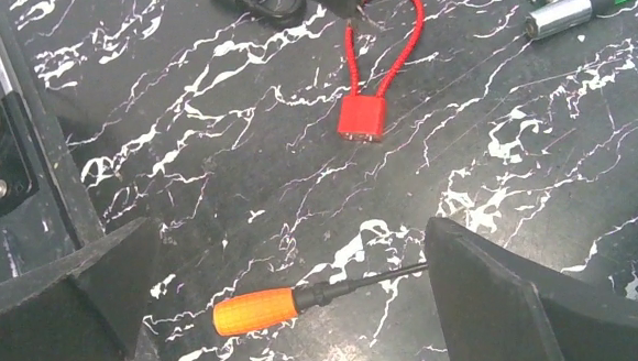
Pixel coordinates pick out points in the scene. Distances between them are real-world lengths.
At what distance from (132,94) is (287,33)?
0.534 ft

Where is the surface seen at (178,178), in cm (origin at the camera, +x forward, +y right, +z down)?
(41.8, -12.5, -0.2)

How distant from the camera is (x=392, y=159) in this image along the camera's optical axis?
1.222 feet

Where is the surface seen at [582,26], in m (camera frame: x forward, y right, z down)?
(0.357, 0.195, -0.114)

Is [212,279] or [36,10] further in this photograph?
[36,10]

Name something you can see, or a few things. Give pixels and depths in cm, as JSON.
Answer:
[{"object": "orange-handled screwdriver", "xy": [254, 312], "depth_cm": 35.0}]

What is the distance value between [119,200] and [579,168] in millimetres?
376

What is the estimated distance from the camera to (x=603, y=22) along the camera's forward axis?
0.353 m

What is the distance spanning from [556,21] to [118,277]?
34.5 cm

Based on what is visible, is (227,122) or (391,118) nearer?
(391,118)

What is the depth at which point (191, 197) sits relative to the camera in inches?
16.17

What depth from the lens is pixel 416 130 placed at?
1.220ft

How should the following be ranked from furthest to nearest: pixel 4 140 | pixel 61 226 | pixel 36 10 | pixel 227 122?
1. pixel 36 10
2. pixel 4 140
3. pixel 61 226
4. pixel 227 122

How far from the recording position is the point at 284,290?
357mm

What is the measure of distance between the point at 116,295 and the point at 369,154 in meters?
0.283

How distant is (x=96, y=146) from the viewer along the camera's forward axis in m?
0.449

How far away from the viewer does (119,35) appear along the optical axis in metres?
0.472

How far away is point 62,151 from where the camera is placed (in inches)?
18.10
